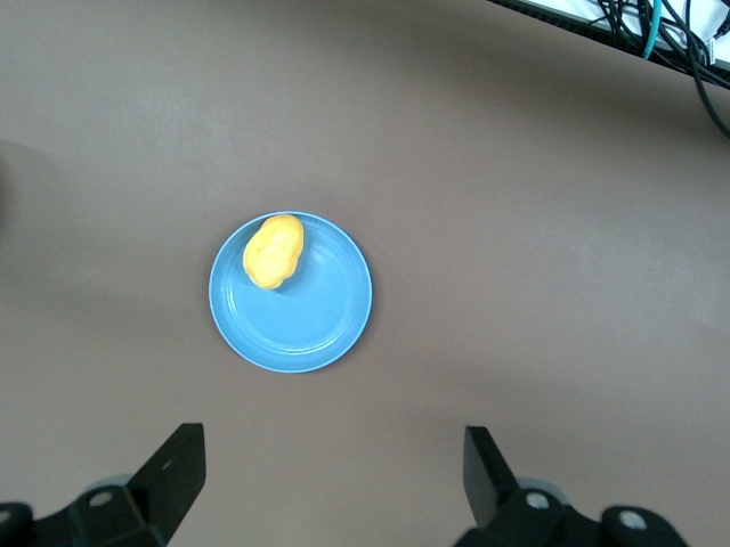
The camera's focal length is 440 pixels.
So how far is the surface at (x=426, y=271) from the surface at (x=353, y=413)?
A: 6.5 cm
B: 11.5 cm
C: 20.5 cm
=> C: 20.5 cm
The surface at (x=384, y=471) is further than the surface at (x=90, y=527) by how much?
A: 82.8 cm
B: 27.7 cm
C: 47.9 cm
D: 143.3 cm
=> C: 47.9 cm
I'd like to know the distance between the surface at (x=444, y=507) and the surface at (x=90, y=527).
A: 110.4 cm
B: 415.9 cm
C: 214.3 cm
D: 56.9 cm
=> D: 56.9 cm
What distance separates the surface at (x=619, y=181) from the surface at (x=349, y=107)?
A: 20.3 cm
B: 11.7 cm
C: 6.8 cm
D: 35.1 cm
=> D: 35.1 cm
how far away is the surface at (x=426, y=271) from the camera in this shot
A: 38.1 cm
B: 55.7 cm
=> B: 55.7 cm
Tell me the distance from the viewpoint to the surface at (x=444, y=507).
A: 14.2 cm
B: 57.9 cm
C: 28.7 cm
D: 116.8 cm
=> B: 57.9 cm
Is the separation between the surface at (x=353, y=413) and the camera under 80 cm?
A: Yes
B: No
=> A: Yes
